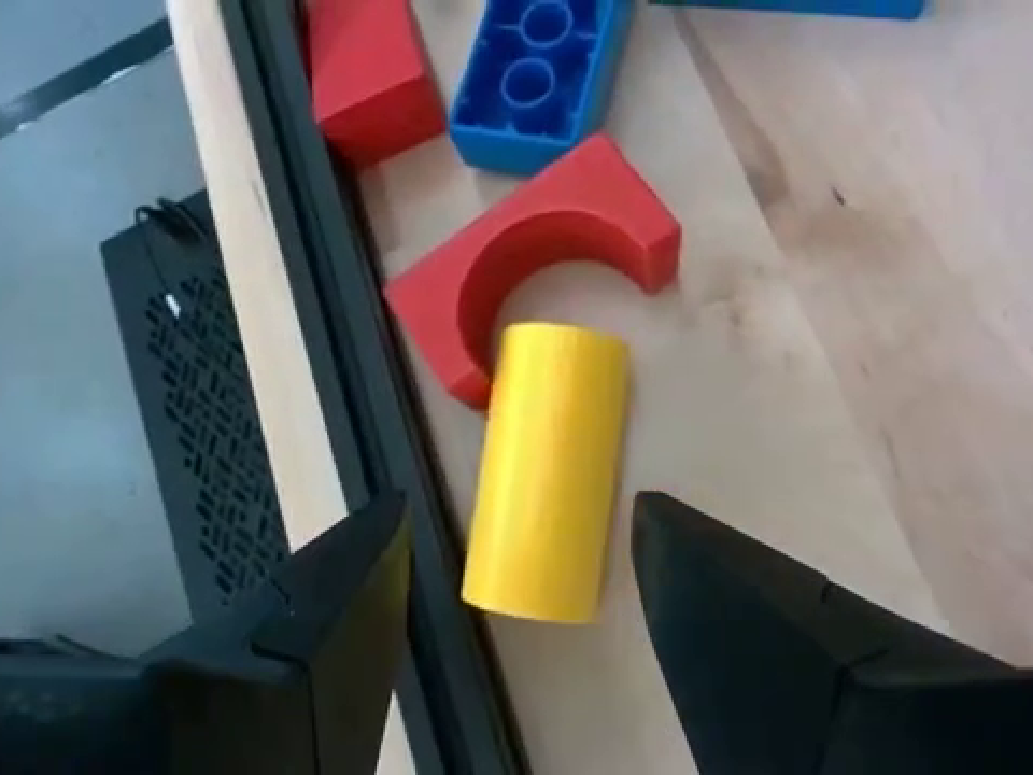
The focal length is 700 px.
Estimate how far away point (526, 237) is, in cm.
15.8
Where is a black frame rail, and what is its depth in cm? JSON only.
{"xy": [461, 728], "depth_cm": 15.0}
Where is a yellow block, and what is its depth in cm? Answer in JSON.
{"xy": [558, 410], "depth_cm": 14.4}
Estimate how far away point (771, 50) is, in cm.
17.3
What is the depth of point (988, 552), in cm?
14.3
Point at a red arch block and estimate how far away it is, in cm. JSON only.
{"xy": [586, 212], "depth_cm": 14.8}
